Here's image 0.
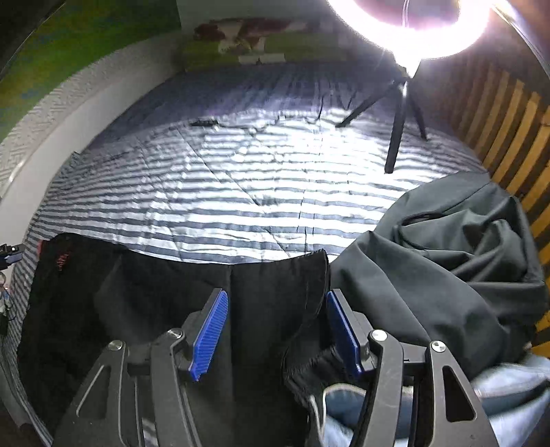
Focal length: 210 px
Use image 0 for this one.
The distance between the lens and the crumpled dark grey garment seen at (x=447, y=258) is 139mm.
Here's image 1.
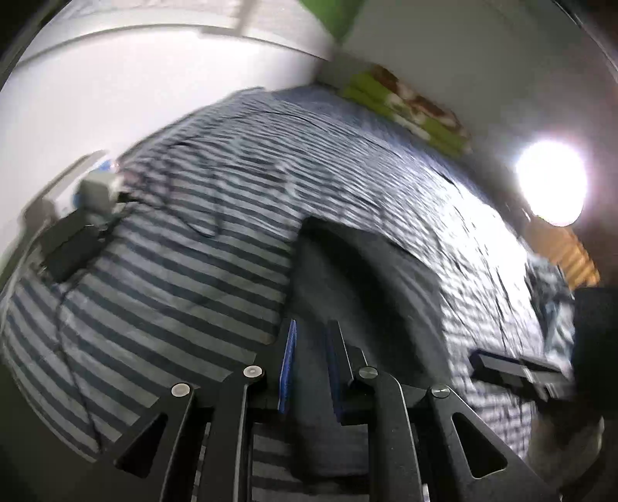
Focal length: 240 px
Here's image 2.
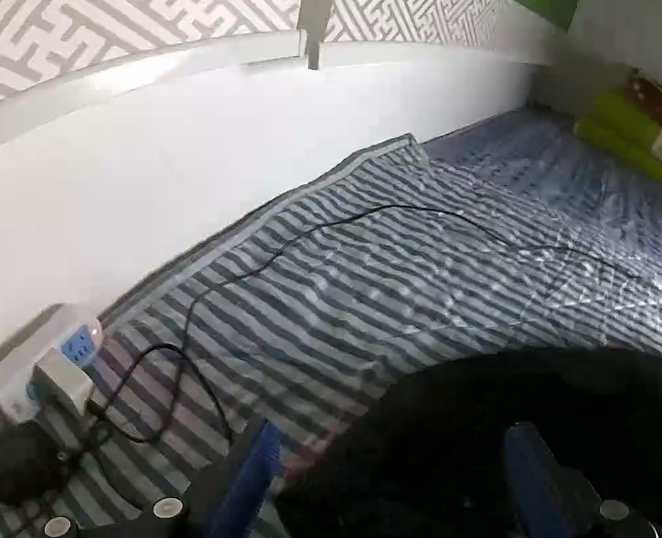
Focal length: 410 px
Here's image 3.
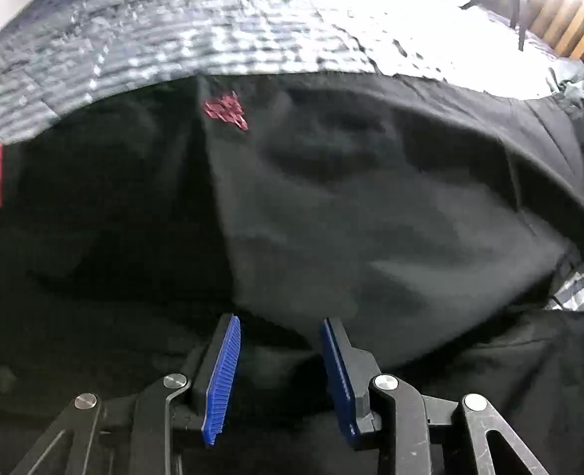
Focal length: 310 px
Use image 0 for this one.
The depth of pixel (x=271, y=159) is 311mm.
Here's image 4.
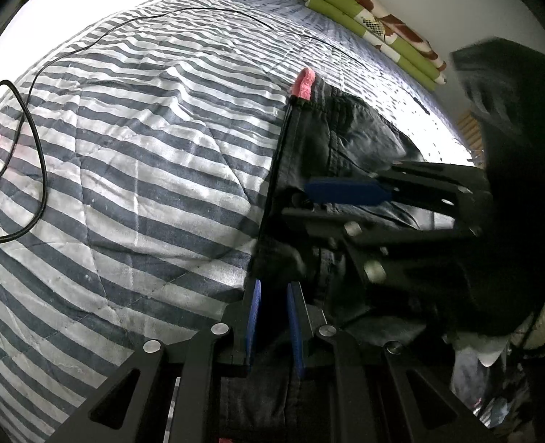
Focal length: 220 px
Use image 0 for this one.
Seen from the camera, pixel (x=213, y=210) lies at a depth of 270mm.
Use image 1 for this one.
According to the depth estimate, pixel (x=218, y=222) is 249mm from the camera.
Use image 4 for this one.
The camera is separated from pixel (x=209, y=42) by 206mm.
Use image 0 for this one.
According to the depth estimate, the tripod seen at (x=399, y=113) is 226mm from the camera.
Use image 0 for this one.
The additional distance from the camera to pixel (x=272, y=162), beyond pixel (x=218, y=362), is 135mm.
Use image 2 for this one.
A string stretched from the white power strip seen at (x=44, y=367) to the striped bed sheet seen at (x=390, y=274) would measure 333mm.
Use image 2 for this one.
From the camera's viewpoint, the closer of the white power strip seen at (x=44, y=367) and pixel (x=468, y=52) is the white power strip seen at (x=44, y=367).
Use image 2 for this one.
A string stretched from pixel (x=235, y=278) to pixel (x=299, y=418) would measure 166mm.
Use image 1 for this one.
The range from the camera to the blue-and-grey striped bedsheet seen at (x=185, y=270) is 200mm.
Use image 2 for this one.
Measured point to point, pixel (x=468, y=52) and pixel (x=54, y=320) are 697mm apart.
